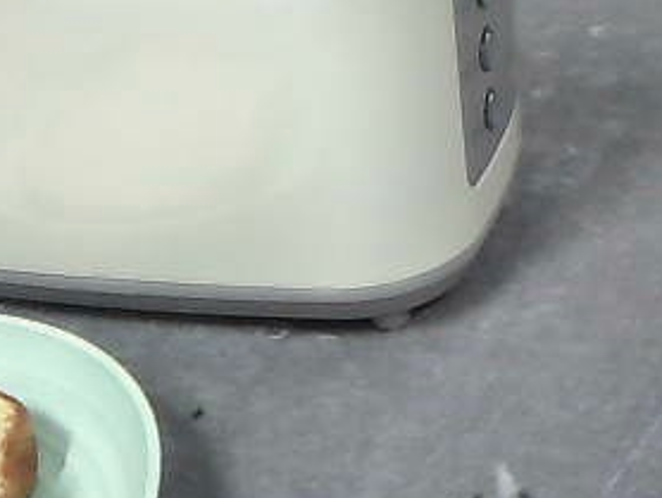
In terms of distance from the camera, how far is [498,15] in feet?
1.182

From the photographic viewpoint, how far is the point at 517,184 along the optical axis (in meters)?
0.439

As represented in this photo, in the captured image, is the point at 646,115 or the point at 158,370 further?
the point at 646,115

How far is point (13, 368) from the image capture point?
34.6 centimetres

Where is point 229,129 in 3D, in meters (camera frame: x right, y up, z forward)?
(-0.029, 0.035, 0.326)

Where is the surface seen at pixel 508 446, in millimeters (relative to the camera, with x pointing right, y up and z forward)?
(51, -58, 307)

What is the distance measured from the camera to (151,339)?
379 mm

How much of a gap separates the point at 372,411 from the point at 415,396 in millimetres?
14

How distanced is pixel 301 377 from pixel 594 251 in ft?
0.396

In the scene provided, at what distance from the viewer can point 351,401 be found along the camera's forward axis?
336 millimetres

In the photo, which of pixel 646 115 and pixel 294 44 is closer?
pixel 294 44

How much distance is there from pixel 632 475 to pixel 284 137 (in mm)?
140

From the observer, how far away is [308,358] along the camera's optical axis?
1.173 feet

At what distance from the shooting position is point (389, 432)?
12.61 inches

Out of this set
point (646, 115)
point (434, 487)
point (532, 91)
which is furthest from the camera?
point (532, 91)

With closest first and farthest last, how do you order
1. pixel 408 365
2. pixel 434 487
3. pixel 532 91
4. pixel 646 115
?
pixel 434 487, pixel 408 365, pixel 646 115, pixel 532 91

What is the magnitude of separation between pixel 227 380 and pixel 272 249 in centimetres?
4.5

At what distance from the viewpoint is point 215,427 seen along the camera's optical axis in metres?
0.335

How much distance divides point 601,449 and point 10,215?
0.205m

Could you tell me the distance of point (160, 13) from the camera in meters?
0.311

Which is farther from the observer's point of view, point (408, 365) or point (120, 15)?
point (408, 365)

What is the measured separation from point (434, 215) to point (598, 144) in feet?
0.483

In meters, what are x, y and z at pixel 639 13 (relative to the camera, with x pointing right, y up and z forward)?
(0.169, 0.131, 0.583)
